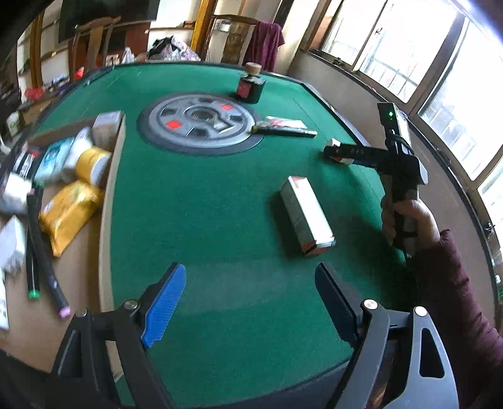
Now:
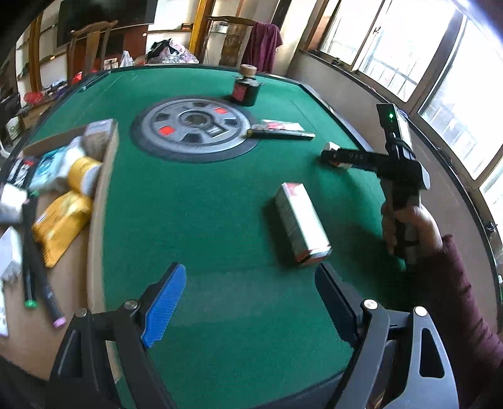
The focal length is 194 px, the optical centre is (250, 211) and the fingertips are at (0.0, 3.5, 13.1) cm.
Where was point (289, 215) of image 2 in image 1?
[294, 207]
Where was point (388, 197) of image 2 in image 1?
[387, 192]
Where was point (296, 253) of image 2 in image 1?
[302, 243]
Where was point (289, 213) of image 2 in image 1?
[295, 205]
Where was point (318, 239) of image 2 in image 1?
[322, 230]
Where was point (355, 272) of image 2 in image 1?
[357, 263]
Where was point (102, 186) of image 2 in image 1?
[110, 176]
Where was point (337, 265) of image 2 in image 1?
[340, 256]
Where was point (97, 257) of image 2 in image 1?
[105, 248]
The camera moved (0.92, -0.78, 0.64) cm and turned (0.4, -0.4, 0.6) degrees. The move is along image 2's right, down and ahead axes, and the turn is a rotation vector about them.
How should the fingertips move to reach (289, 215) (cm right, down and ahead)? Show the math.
In image 1: (294, 207)
Lens distortion: small
Without the rotation = (294, 207) rotated by (-0.4, 0.4, -0.6) degrees = (295, 208)
Disparity in y = 208 - 215 = -7 px, too small to triangulate
Estimated depth ≈ 20.9 cm
Right of the camera = (x - centre x) × depth / focal length = (289 - 250) × 20.9 / 194 = 4.2 cm
Down from the camera = (y - centre y) × depth / focal length = (215 - 211) × 20.9 / 194 = 0.4 cm
From the fingertips = (right, down, depth) - fingertips = (4.2, 0.4, 20.9) - (0.0, 3.5, 13.1) = (4.2, -3.1, 7.8) cm
Would the fingertips close on that exact spot? no
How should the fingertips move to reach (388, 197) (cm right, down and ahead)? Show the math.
In image 1: (387, 192)
Lens distortion: too large to triangulate
Estimated depth ≈ 22.5 cm
Right of the camera ≈ 19.6 cm
Down from the camera ≈ -2.0 cm
From the fingertips = (right, down, depth) - fingertips = (19.6, -2.0, 22.5) - (0.0, 3.5, 13.1) = (19.6, -5.5, 9.4) cm
Would the fingertips close on that exact spot? no
